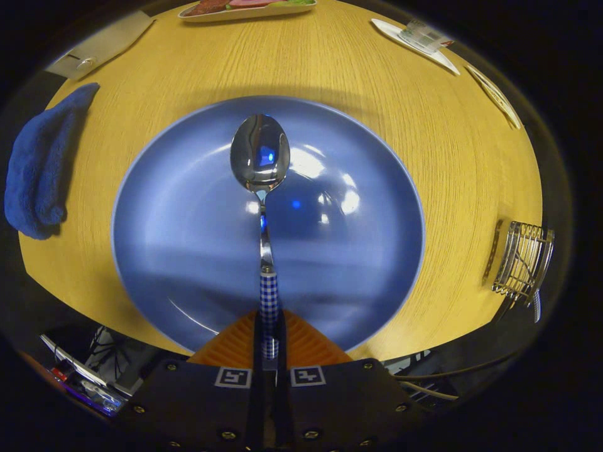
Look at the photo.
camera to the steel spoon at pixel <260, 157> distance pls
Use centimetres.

The range from the camera to the steel spoon at pixel <260, 157> is 11.6 cm.

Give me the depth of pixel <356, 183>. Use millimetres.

From where the picture was taken, pixel <356, 183> is about 142 mm away.

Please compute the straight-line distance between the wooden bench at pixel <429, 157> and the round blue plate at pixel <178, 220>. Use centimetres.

The direct distance between the wooden bench at pixel <429, 157> and the round blue plate at pixel <178, 220> works out to 22.1 cm.

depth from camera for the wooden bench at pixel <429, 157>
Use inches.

Seen from the camera, the wooden bench at pixel <429, 157> lies at a depth of 6.1 in.

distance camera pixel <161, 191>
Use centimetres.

Along the camera's viewing axis, pixel <161, 191> is 11.5 cm out.

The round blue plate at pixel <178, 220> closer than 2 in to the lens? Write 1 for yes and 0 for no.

0

